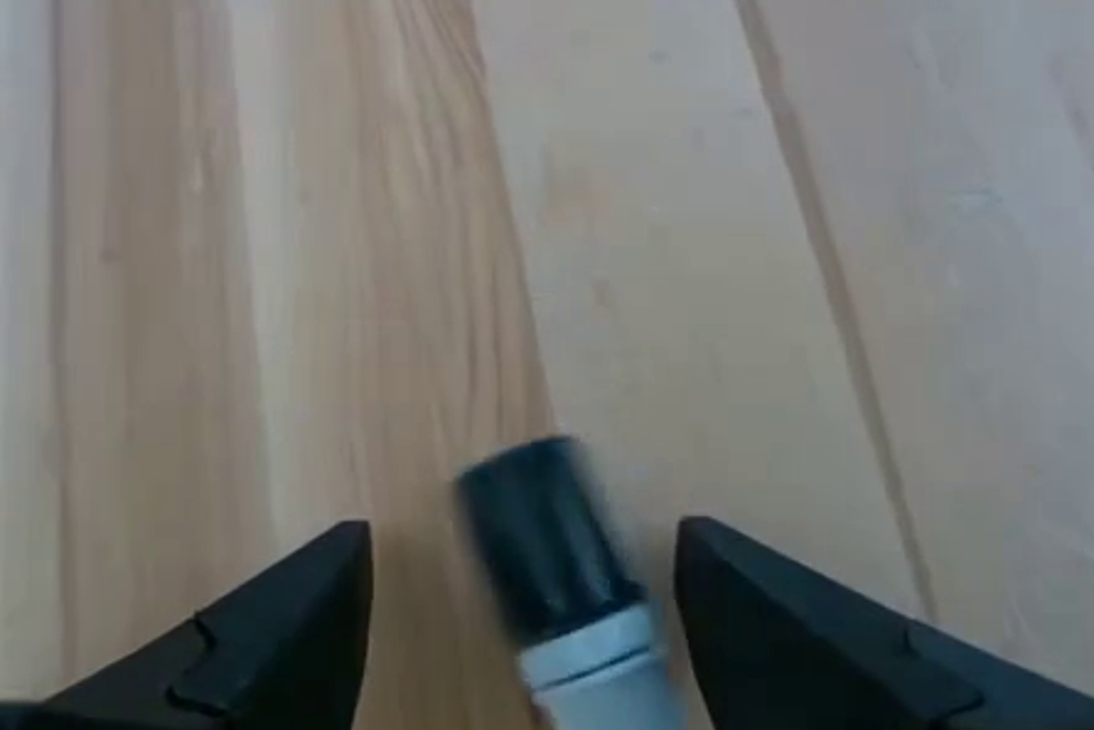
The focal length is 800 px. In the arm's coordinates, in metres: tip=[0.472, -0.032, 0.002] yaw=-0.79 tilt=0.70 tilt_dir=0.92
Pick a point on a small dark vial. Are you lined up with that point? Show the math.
Small dark vial: pixel (564, 588)
Where the gripper would land if it went straight down: (531, 560)
Offset right in the picture ≈ 0.004 m
Offset up in the picture ≈ -0.006 m
Picture right, in the arm's axes = (cos(yaw), sin(yaw)) = (cos(-0.79), sin(-0.79)) = (0.704, -0.710)
Picture up, in the arm's axes = (-sin(yaw), cos(yaw)) = (0.710, 0.704)
Move = offset right × picture right + offset up × picture up = 0.004 × (0.704, -0.710) + (-0.006) × (0.710, 0.704) = (-0.001, -0.007) m
Goal = tip + move = (0.472, -0.032) + (-0.001, -0.007) = (0.471, -0.039) m
Length of the move = √((-0.001)² + (-0.007)²) = 0.007 m
Lined up (within 0.02 m)? 0.007 < 0.02, so yes
